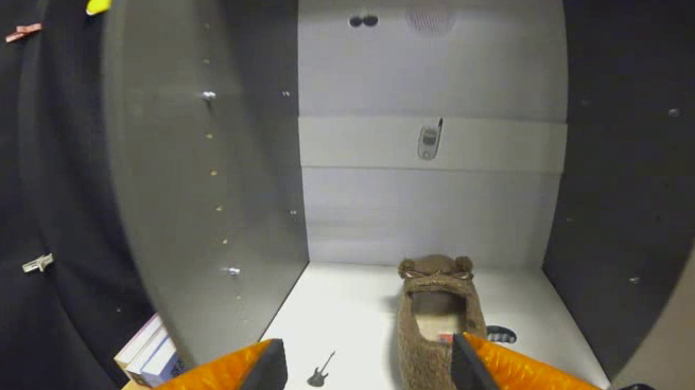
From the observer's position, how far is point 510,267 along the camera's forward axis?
0.444 metres

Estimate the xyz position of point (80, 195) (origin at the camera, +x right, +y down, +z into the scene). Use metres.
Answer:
(-0.653, -0.001, 0.664)

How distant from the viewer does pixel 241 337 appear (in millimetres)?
282

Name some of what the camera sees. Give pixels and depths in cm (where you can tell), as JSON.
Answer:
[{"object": "small black guitar-shaped sticker", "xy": [318, 372], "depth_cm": 28.1}, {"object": "open grey shoe cabinet", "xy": [427, 121], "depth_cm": 40.9}, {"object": "white bottom shelf", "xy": [342, 322], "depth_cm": 35.5}, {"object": "brown fuzzy slipper", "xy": [435, 333]}]

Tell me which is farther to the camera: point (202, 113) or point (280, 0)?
point (280, 0)

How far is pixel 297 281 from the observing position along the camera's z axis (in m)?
0.442

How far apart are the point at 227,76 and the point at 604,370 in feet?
1.488

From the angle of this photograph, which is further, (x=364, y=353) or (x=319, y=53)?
(x=319, y=53)

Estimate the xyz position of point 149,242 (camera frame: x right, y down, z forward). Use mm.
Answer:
(-115, 31, 177)

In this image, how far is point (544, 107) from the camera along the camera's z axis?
36.9 cm

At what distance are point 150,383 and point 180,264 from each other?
0.310 m

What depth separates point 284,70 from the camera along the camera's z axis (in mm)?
379

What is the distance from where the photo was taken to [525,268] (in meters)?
0.434

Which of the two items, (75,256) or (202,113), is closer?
(202,113)

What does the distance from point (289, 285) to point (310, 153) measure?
196 millimetres

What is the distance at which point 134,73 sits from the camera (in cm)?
15.5

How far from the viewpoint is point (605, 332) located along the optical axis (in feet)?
0.783

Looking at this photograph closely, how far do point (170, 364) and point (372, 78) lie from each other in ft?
1.658
